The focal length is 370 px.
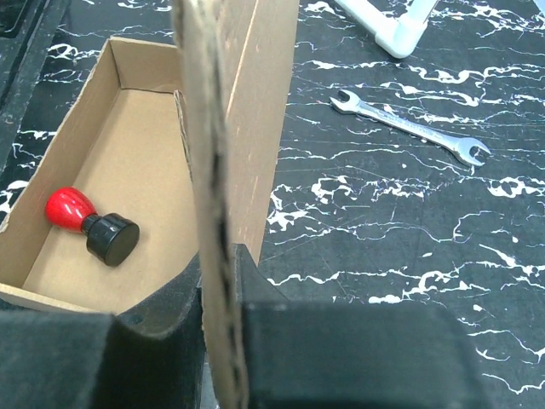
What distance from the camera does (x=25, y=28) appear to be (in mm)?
452

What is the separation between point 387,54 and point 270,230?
1.023 feet

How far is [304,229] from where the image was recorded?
0.354m

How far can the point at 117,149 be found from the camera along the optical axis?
1.197ft

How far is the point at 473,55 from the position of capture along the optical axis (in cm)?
52.4

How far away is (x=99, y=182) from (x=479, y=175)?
0.397 meters

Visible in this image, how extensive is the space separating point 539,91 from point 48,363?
2.016 ft

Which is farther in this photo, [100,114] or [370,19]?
[370,19]

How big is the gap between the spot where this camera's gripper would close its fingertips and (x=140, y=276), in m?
0.187

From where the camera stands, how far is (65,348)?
0.099 feet

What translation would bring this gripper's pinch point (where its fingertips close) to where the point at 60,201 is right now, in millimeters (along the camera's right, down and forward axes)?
(-158, -22, 149)

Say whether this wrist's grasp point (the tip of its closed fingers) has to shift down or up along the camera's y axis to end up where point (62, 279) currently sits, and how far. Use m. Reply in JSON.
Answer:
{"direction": "down", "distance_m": 0.044}

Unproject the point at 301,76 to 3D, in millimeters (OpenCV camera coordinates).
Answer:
(34, -158, 461)

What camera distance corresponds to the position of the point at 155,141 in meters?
0.377

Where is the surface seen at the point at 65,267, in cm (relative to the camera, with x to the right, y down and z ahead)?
(-17.6, 5.3, 29.8)

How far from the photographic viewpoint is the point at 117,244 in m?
0.291

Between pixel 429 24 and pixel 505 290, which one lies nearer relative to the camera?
pixel 505 290

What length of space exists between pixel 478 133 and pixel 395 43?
150 mm

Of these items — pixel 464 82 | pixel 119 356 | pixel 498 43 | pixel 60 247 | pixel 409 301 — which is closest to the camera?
pixel 119 356

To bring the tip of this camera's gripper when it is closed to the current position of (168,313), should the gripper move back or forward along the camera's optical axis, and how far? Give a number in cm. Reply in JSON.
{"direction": "back", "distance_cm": 7.2}

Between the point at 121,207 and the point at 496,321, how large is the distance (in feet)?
1.147

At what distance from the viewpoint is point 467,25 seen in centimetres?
56.1

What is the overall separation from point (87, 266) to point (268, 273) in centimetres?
15.7

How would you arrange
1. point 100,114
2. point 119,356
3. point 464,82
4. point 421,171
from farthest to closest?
point 464,82
point 421,171
point 100,114
point 119,356

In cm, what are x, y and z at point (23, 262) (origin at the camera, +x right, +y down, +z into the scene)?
(-20.3, 4.7, 28.2)

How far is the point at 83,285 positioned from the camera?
294 millimetres

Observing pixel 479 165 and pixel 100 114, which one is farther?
pixel 479 165
